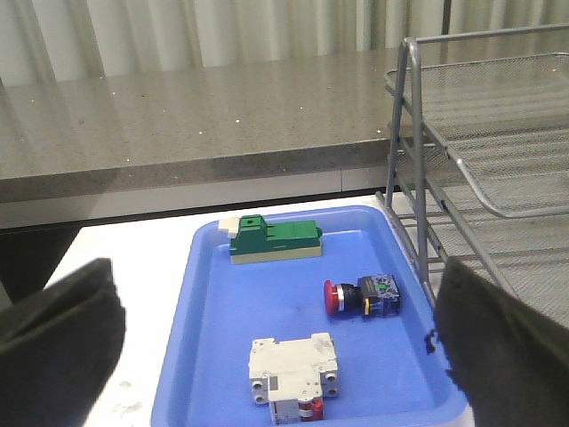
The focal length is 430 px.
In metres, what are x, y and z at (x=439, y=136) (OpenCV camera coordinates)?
(0.142, -0.052, 0.402)

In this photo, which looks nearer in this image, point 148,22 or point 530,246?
point 530,246

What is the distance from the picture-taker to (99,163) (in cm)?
67.7

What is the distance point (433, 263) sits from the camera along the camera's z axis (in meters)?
0.527

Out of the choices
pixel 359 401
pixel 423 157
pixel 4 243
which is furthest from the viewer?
pixel 4 243

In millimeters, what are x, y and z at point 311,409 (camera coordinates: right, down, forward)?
(21, 175, 355)

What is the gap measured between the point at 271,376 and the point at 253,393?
0.025 metres

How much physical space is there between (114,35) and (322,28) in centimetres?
55.7

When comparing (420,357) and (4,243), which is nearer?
(420,357)

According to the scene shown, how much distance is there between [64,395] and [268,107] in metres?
0.795

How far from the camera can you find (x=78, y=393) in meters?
0.080

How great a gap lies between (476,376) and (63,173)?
683 millimetres

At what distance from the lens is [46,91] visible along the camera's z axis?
112.9 cm

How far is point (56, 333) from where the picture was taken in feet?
0.238

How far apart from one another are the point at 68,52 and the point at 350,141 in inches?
36.27

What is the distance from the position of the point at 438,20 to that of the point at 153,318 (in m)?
1.087

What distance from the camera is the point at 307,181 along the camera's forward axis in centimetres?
68.6

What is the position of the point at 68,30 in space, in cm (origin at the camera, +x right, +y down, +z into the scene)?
(-57.7, -43.3, 116.8)

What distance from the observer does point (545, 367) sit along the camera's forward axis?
67mm

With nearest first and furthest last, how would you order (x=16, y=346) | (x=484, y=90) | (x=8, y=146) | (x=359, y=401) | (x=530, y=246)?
(x=16, y=346), (x=359, y=401), (x=530, y=246), (x=484, y=90), (x=8, y=146)

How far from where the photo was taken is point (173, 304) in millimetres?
518

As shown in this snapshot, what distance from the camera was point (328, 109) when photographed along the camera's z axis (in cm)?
79.9

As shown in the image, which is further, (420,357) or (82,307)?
(420,357)
